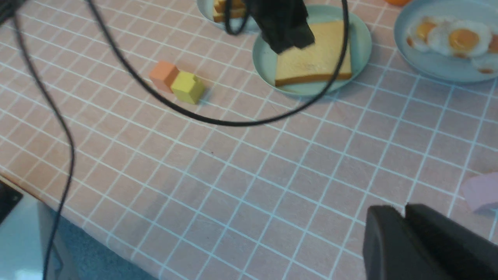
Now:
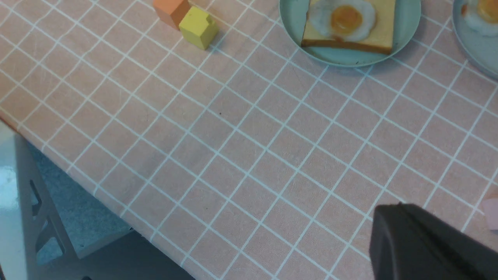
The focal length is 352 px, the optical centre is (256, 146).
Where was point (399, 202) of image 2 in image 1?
[383, 202]
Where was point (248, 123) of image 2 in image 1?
[237, 156]
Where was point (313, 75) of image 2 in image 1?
[288, 107]
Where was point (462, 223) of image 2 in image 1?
[446, 210]
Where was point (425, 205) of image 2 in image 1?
[407, 200]
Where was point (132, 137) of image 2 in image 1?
[137, 186]
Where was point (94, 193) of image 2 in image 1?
[107, 241]
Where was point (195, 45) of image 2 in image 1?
[186, 102]
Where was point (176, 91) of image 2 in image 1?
[173, 141]
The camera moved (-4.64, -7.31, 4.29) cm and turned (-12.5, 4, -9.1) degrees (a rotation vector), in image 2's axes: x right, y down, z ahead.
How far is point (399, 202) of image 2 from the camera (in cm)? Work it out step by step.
Same point in image 1: (383, 202)
Lens distortion: small
Corrected for the turn = (383, 202) rotated by (12.5, -4, 9.1) degrees = (350, 141)
Disparity in y = 141 - 202 = -61 px
Pixels from centre = 141 - 146 = -5 px
Depth = (focal length × move down - pixels from centre × move ahead) / disparity = (352 × (-7.31) - (-5) × 4.29) / (-61) = (-2573.12 - (-21.45)) / (-61) = -2551.67 / (-61) = 41.8 cm
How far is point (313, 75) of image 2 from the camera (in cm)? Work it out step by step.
Same point in image 1: (288, 107)
Lens distortion: small
Corrected for the turn = (288, 107) rotated by (12.5, -4, 9.1) degrees = (277, 31)
Disparity in y = 31 - 75 = -44 px
Pixels from centre = 31 - 146 = -115 px
Depth = (focal length × move down - pixels from centre × move ahead) / disparity = (352 × (-7.31) - (-115) × 4.29) / (-44) = (-2573.12 - (-493.35)) / (-44) = -2079.77 / (-44) = 47.3 cm
